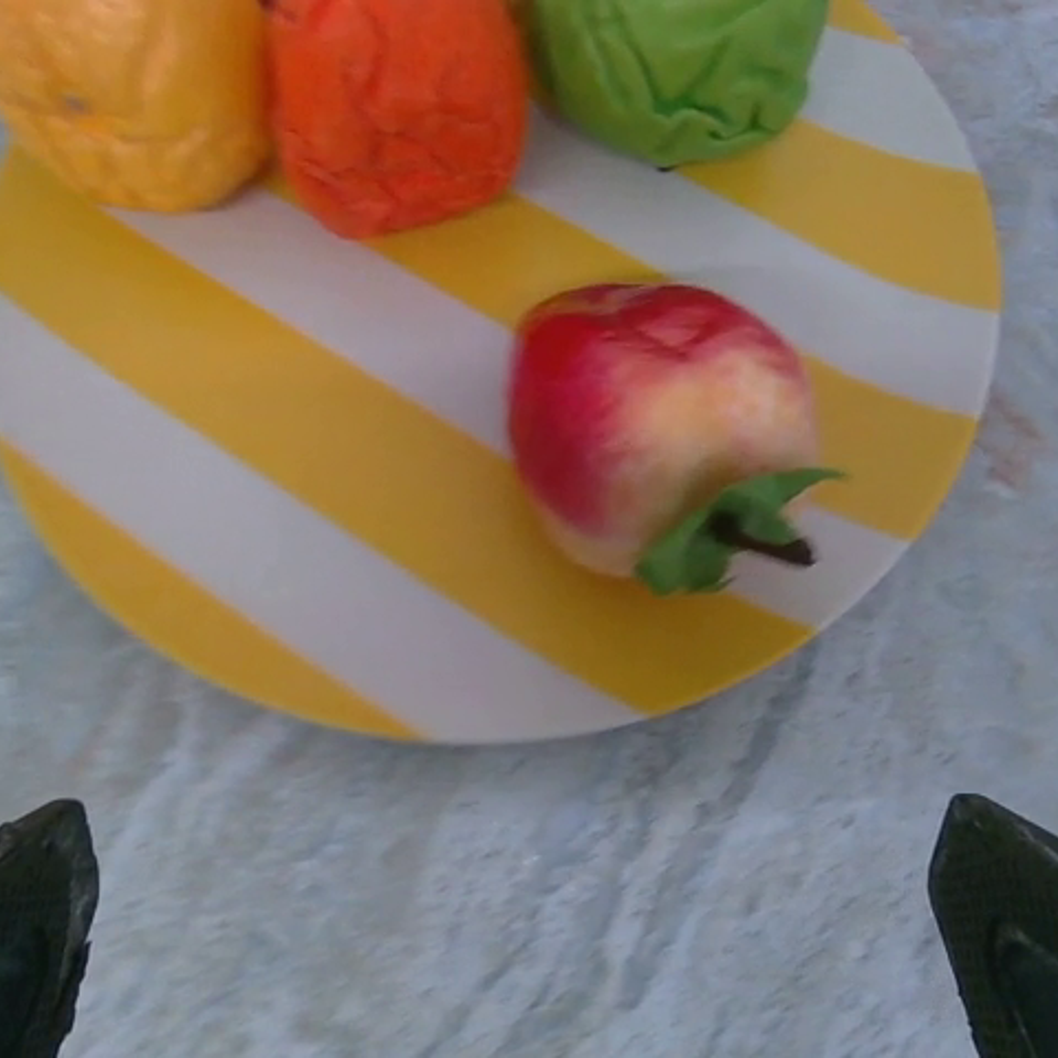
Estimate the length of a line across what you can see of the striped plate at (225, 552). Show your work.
True span ~ 23.1 cm
Opposite edges: (19, 489), (1000, 316)
Span in the image = sqrt((1000 - 19)**2 + (489 - 316)**2) = 996 px
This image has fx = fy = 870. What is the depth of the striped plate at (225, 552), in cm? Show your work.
Distance = focal length * true span / span in the image = 870 * 23.1 / 996 = 20.2 cm
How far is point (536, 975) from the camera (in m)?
0.172
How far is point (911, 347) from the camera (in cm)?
20.5
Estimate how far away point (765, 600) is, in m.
0.185
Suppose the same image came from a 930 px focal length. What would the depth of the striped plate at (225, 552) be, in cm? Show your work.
Distance = focal length * true span / span in the image = 930 * 23.1 / 996 = 21.6 cm
